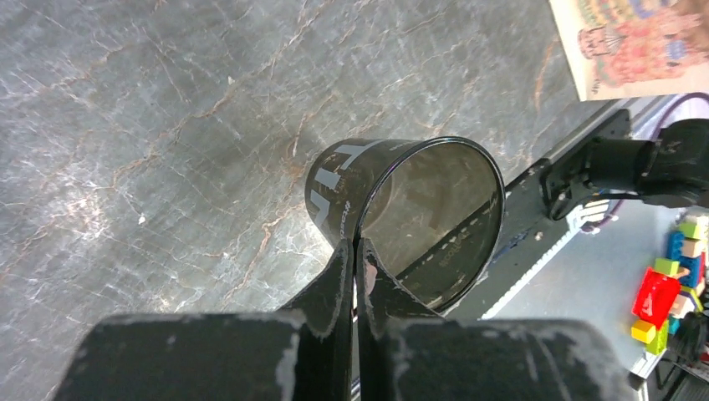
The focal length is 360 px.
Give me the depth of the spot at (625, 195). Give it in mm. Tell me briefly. Depth: 431 mm.
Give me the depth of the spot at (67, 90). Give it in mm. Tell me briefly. Depth: 198 mm.
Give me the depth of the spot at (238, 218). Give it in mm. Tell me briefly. Depth: 258 mm.
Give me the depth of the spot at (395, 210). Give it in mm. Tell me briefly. Depth: 214 mm.
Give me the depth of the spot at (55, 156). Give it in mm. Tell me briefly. Depth: 200 mm.
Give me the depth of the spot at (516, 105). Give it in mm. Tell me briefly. Depth: 389 mm.
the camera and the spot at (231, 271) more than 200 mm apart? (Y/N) Y
